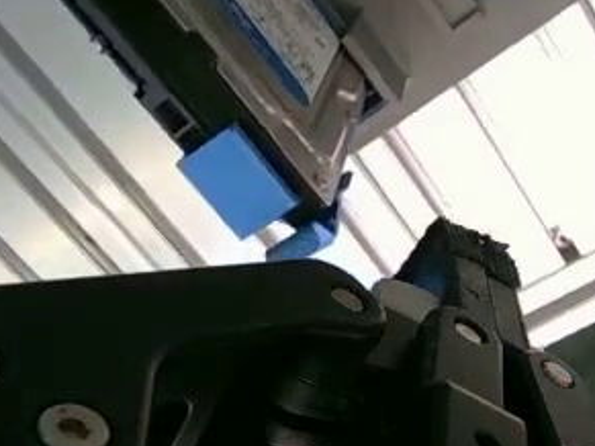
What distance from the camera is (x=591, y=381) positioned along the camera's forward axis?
4.479 feet

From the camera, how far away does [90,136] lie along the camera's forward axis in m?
0.40

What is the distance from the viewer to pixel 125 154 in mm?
400

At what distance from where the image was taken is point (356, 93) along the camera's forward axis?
0.30m

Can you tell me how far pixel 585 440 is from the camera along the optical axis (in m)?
0.10

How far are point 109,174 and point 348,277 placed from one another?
30.7 centimetres

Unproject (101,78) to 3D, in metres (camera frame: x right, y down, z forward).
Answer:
(-0.086, -0.063, 0.386)

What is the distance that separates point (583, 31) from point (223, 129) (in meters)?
0.19

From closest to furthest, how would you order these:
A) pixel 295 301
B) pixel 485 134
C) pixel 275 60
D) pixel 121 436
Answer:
pixel 121 436 → pixel 295 301 → pixel 275 60 → pixel 485 134

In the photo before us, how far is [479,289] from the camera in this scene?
14.3 cm

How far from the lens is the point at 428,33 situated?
34.1cm

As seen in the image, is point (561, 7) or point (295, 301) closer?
point (295, 301)

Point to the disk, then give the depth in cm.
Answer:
(252,5), 25.4 cm

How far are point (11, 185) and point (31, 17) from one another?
0.08m

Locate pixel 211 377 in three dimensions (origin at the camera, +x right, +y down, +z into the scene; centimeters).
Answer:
(-1.0, 1.8, 9.7)

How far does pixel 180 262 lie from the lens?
421mm

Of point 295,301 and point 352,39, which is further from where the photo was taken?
point 352,39
